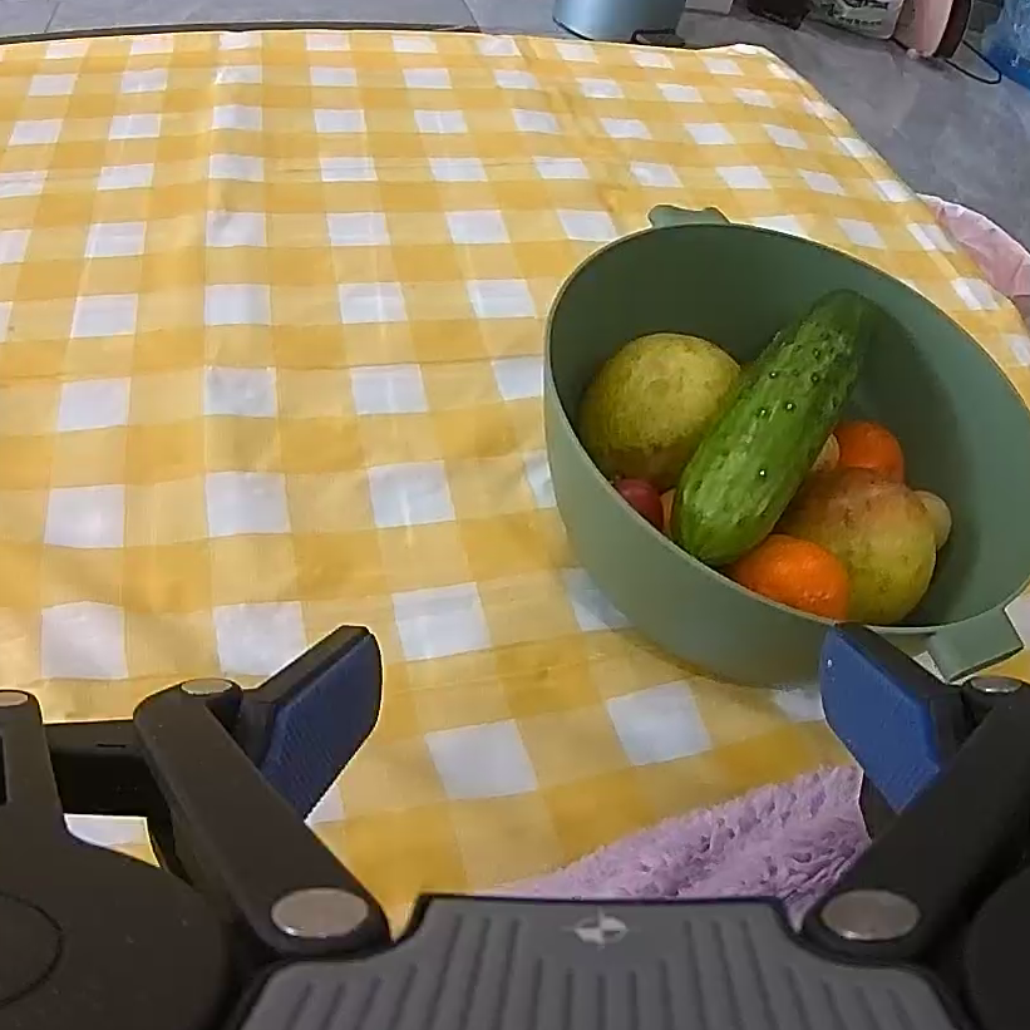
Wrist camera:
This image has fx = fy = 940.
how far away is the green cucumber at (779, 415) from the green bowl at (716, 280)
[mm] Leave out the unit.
117
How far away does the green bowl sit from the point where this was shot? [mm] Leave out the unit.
358
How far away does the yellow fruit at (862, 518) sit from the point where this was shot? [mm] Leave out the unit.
275
